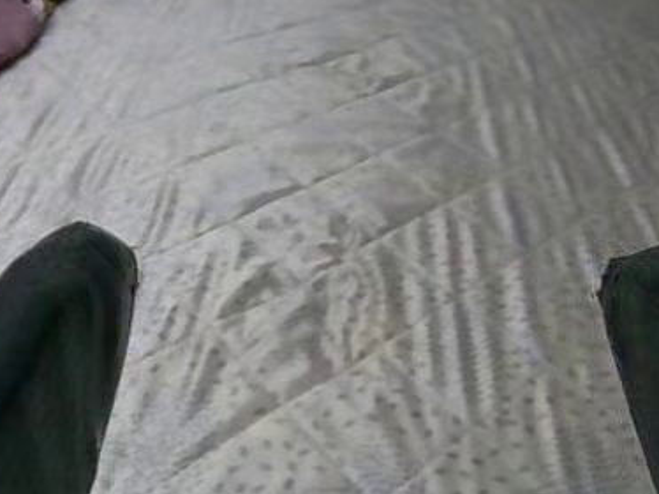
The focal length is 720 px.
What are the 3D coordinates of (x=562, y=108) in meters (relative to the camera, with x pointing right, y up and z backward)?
(0.287, 0.170, -0.885)

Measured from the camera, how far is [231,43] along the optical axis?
0.910m

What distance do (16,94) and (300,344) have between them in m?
0.454

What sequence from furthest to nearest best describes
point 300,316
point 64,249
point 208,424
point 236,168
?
point 236,168 → point 300,316 → point 208,424 → point 64,249

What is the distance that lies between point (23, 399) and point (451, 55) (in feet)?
3.103

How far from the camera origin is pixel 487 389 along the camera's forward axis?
21.95 inches

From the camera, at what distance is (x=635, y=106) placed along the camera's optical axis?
911 millimetres

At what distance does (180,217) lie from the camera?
65.9 centimetres

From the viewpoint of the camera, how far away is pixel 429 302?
618 mm

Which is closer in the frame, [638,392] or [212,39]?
[638,392]

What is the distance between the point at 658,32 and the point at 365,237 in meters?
0.698

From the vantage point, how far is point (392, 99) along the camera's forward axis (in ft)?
2.794

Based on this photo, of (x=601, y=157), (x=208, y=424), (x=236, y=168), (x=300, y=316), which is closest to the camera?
(x=208, y=424)

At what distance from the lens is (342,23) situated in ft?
3.236

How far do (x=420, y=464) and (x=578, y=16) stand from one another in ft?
2.742

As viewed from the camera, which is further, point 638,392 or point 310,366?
point 310,366

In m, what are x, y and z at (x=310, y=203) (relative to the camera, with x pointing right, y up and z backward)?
(-0.018, 0.042, -0.694)

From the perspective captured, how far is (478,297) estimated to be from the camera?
2.062 feet

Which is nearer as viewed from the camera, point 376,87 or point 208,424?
point 208,424

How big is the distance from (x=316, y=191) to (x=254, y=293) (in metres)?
0.151

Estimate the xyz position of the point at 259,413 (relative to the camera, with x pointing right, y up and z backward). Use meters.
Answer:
(-0.050, -0.120, -0.518)

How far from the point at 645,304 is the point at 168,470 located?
1.428 ft

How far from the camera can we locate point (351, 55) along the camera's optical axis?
0.921m
